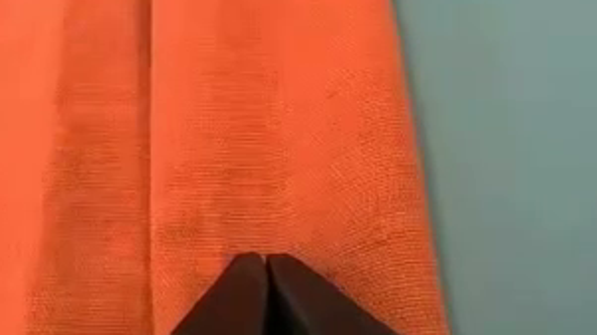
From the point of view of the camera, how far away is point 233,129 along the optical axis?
0.462 feet

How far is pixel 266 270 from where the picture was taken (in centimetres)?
9.9

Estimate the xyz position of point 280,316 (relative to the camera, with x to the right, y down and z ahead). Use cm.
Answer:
(-0.3, 2.1, 8.9)

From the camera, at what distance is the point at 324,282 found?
0.096 metres

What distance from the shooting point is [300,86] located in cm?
14.6

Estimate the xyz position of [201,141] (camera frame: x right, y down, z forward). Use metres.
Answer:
(-0.022, -0.006, 0.140)

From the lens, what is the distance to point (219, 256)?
0.423 ft

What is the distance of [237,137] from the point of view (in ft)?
0.460

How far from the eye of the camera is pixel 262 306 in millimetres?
86

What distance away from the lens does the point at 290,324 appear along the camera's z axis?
8.5 cm

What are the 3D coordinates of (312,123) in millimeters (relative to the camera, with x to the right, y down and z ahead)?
(2, -9, 142)

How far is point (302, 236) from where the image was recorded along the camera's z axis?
5.15 inches

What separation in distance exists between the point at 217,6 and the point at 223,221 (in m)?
0.054
